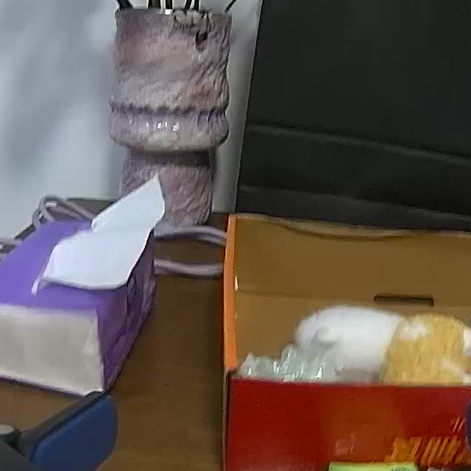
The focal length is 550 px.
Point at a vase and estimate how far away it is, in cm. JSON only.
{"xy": [168, 110], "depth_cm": 52.4}
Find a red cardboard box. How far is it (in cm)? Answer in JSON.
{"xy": [286, 269], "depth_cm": 47.5}
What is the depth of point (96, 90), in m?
0.64
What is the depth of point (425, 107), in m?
0.53
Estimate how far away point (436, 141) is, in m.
0.54
